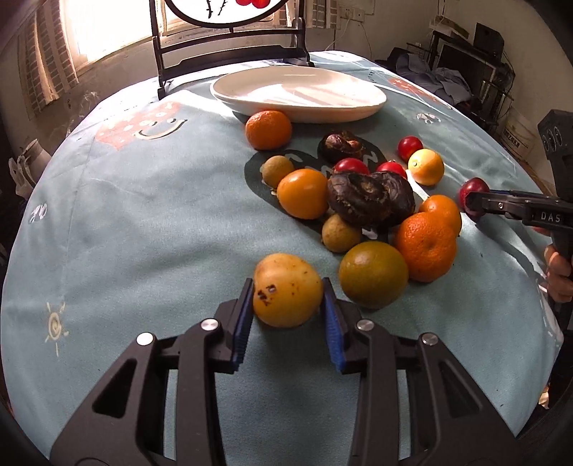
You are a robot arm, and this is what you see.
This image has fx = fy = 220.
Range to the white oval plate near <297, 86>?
The white oval plate near <297, 86> sits about 32.9 centimeters away.
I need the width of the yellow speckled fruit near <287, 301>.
roughly 3.2 centimeters
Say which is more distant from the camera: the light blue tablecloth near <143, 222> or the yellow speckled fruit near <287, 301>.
The light blue tablecloth is farther.
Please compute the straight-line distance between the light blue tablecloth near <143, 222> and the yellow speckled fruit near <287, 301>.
approx 13.6 centimeters
